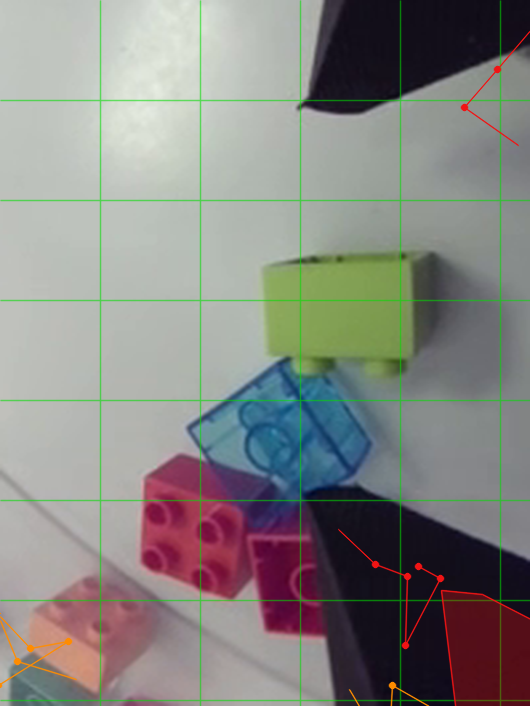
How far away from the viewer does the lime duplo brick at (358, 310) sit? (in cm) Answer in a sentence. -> Relative to the camera, the lime duplo brick at (358, 310) sits at a depth of 11.8 centimeters.
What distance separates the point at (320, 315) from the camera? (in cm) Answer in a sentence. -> The point at (320, 315) lies at roughly 12.2 centimeters from the camera.
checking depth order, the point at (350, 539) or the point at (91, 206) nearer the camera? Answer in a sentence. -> Weighing the point at (350, 539) against the point at (91, 206) for camera distance, the nearer is the point at (350, 539).
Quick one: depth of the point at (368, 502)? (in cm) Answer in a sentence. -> In camera coordinates, the point at (368, 502) has a depth of 10.3 centimeters.
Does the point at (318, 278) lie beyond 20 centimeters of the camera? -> no
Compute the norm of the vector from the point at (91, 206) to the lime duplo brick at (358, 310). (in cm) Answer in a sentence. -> The segment joining the point at (91, 206) and the lime duplo brick at (358, 310) has a length of 9.7 centimeters.
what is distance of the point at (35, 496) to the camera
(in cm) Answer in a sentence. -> As far as I can tell, the point at (35, 496) is 21.3 centimeters from the camera.
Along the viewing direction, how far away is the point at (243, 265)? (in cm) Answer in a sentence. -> The camera sees the point at (243, 265) at a depth of 16.0 centimeters.
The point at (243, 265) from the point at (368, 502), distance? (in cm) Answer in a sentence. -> The straight-line distance between the point at (243, 265) and the point at (368, 502) is 7.9 centimeters.
